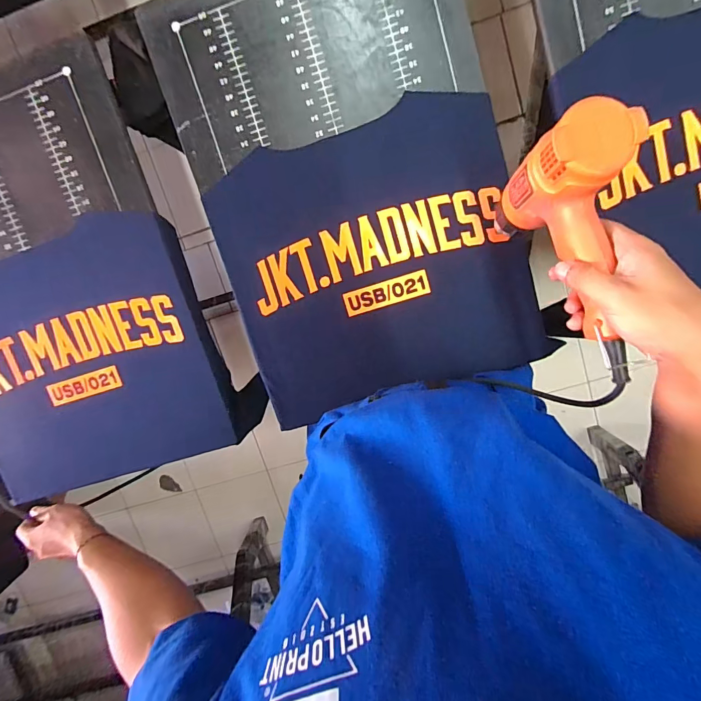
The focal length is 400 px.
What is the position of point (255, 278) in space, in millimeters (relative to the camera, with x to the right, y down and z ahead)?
(-135, -102, 569)

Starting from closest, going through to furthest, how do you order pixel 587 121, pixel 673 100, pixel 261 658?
1. pixel 261 658
2. pixel 587 121
3. pixel 673 100

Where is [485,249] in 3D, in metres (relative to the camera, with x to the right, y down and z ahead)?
(0.184, -0.137, 0.544)

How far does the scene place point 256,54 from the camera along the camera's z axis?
517mm

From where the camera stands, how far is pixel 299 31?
51.0 centimetres

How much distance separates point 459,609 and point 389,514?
84 millimetres

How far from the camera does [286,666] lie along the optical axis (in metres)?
0.236

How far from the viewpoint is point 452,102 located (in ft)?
1.688

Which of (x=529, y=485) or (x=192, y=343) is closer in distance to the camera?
(x=529, y=485)

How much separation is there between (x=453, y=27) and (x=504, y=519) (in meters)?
0.570

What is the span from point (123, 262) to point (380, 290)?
1.233 feet

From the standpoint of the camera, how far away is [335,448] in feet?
1.396

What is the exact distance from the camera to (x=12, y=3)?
535mm

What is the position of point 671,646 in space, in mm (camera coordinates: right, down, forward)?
(156, 144, 194)

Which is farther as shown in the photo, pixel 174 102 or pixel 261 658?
pixel 174 102

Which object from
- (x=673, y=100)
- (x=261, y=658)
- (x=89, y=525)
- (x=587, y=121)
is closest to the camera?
(x=261, y=658)

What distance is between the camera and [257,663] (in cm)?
25.7

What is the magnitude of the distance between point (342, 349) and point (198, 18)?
0.469 m

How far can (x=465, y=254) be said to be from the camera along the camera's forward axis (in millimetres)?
547

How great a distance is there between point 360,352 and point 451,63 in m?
0.391

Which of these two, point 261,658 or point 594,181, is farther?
point 594,181

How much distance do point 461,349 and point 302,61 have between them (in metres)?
0.435

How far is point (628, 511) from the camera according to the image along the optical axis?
267 millimetres
